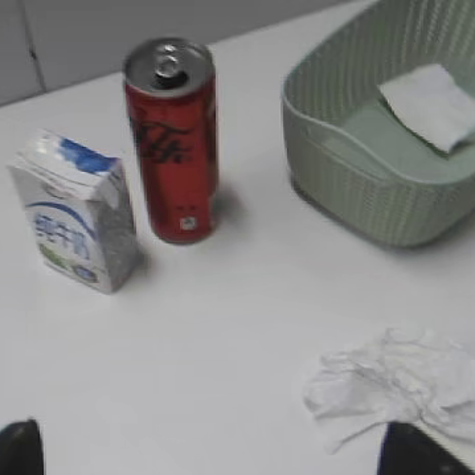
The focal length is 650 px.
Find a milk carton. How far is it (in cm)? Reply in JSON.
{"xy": [72, 188], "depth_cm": 36.7}
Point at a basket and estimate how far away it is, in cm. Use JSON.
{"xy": [357, 162], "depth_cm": 40.1}
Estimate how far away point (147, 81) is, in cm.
35.7
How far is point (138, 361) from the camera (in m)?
0.419
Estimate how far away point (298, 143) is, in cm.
43.5
